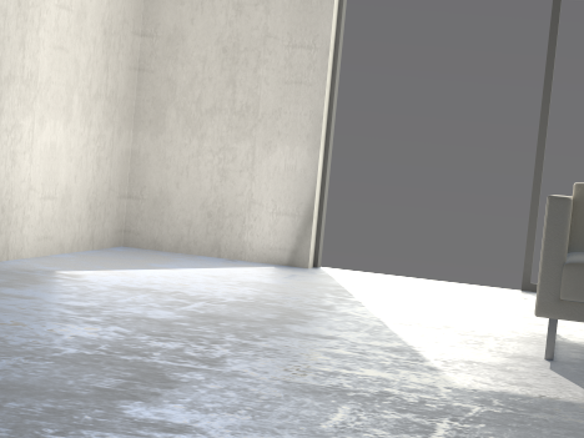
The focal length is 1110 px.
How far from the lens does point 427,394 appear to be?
3.13 m

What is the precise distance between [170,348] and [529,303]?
2851 millimetres

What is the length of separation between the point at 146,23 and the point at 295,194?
1405mm

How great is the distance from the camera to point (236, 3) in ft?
21.9

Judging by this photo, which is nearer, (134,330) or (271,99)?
(134,330)

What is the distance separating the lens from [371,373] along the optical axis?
3.37m

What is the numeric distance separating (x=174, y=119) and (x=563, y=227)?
3391 millimetres

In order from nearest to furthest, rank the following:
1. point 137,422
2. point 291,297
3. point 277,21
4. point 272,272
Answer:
point 137,422 → point 291,297 → point 272,272 → point 277,21

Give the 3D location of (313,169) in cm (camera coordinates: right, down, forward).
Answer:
(13, -30, 659)

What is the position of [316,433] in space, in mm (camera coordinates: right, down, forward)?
(57, 497, 2554)

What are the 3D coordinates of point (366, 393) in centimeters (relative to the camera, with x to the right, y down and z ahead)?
(21, 49, 306)

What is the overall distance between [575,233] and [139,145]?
321 cm

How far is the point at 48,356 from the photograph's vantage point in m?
3.18

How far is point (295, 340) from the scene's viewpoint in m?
3.88

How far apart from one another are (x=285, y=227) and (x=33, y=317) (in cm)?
295

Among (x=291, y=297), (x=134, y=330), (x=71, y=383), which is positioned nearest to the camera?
(x=71, y=383)

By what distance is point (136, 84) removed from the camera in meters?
6.85

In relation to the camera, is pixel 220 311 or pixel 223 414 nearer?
pixel 223 414

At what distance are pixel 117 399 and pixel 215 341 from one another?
3.30 feet

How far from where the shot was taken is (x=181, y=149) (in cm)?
679

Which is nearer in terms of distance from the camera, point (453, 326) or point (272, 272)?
point (453, 326)

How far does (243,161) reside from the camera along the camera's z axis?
6696 millimetres

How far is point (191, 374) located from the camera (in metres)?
3.10
